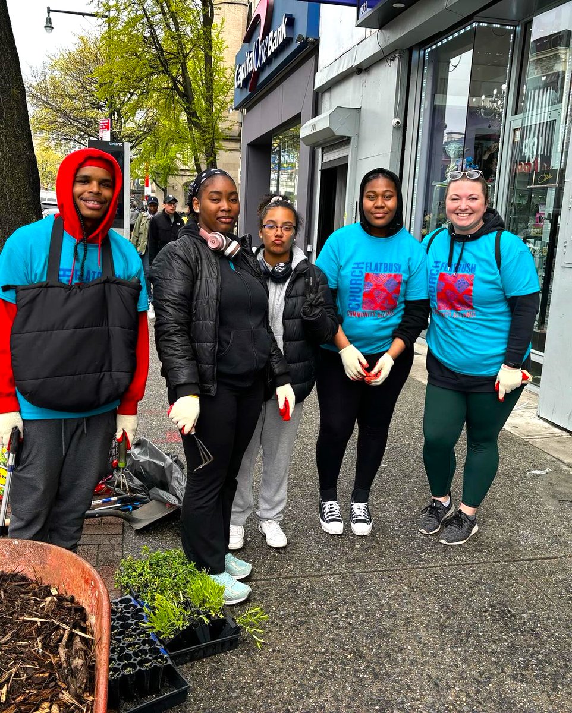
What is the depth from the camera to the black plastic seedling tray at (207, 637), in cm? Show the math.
Edge pixels: (166, 650), (240, 629)
True size parallel to the image plane ≈ 30.4 cm
Size in the image = √((240 − 166)² + (650 − 629)²) = 77 px
Focal length ≈ 650 px
Distance = focal length × true size ÷ size in the image = 650 × 30.4 ÷ 77 = 256.6 cm
